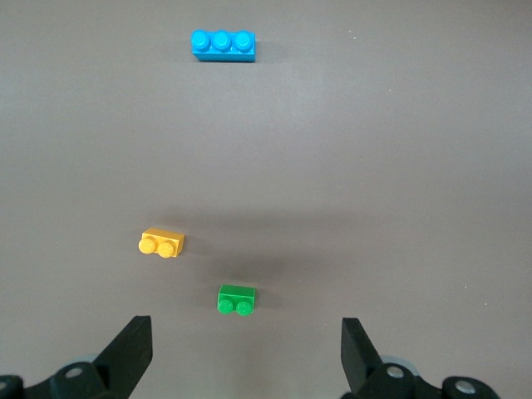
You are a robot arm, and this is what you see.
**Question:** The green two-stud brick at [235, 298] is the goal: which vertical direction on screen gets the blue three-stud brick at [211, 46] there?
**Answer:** down

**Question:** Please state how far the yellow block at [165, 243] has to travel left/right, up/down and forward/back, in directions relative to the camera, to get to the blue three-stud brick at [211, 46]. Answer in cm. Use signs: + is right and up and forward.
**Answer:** (8.3, 29.7, -4.7)

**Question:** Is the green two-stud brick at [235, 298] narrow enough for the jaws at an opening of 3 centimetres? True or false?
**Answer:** False.

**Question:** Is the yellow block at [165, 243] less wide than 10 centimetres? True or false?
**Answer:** True.

